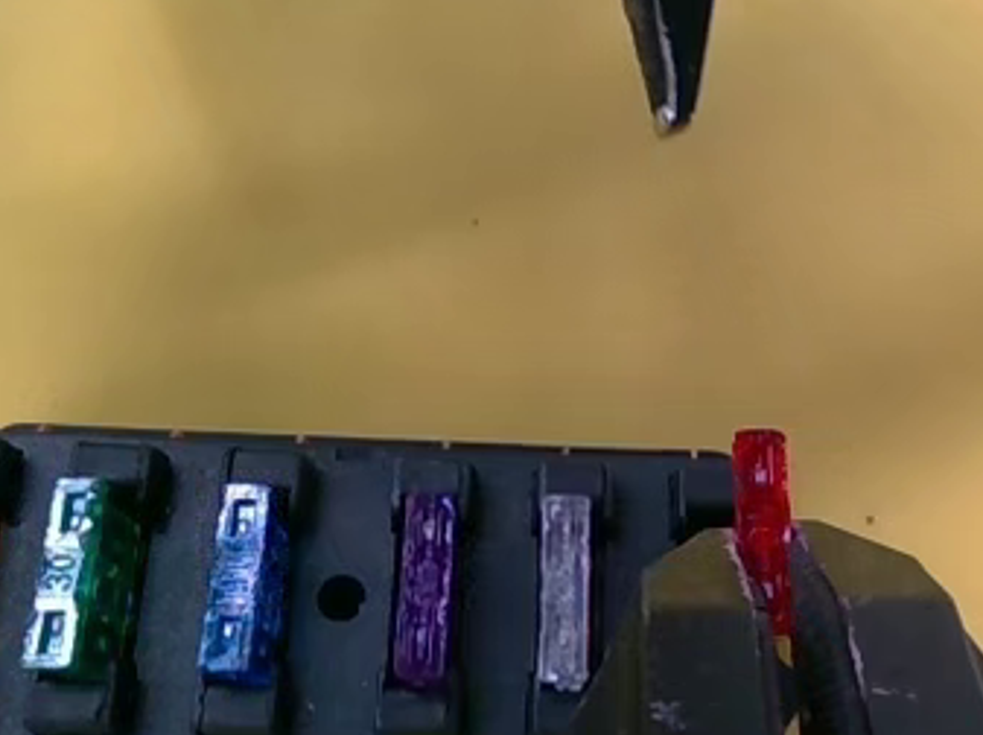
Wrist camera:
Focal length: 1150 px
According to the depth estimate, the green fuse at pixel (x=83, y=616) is 11 cm from the camera.
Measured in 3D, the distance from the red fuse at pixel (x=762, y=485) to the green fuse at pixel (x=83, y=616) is 7 cm.
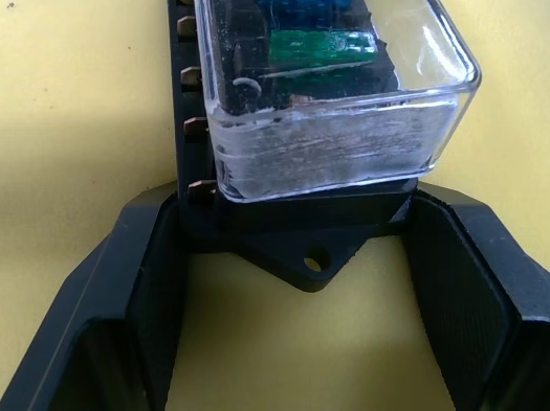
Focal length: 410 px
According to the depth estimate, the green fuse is 7 cm from the camera.
